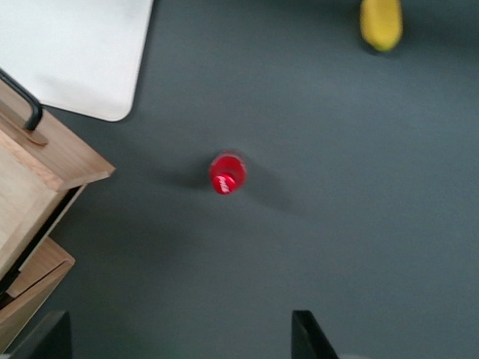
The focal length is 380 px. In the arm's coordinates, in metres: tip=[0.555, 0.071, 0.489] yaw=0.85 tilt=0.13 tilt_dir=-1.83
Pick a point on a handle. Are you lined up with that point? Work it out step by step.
Handle: pixel (5, 77)
Spot straight below the gripper: (224, 183)
Gap right in the picture ≈ -0.224 m
Gap up in the picture ≈ 0.129 m
Picture right, in the arm's axes = (cos(yaw), sin(yaw)) = (cos(0.85), sin(0.85)) = (0.660, 0.751)
Picture up, in the arm's axes = (-sin(yaw), cos(yaw)) = (-0.751, 0.660)
Move = gap right × picture right + gap up × picture up = -0.224 × (0.660, 0.751) + 0.129 × (-0.751, 0.660) = (-0.245, -0.083) m
New position = tip + move = (0.555, 0.071) + (-0.245, -0.083) = (0.310, -0.012) m
Distance to move = √((-0.245)² + (-0.083)²) = 0.259 m
Lined up (within 0.02 m)? 0.259 ≥ 0.02, so no
